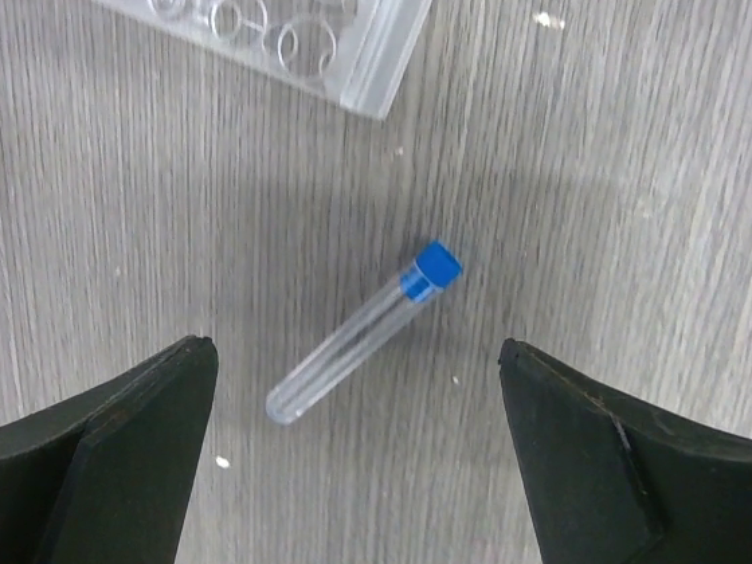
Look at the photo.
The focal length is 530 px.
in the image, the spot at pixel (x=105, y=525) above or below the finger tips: below
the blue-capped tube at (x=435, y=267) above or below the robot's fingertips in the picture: above
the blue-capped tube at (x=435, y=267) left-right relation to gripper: right
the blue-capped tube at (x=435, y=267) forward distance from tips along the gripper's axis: 0.022 m
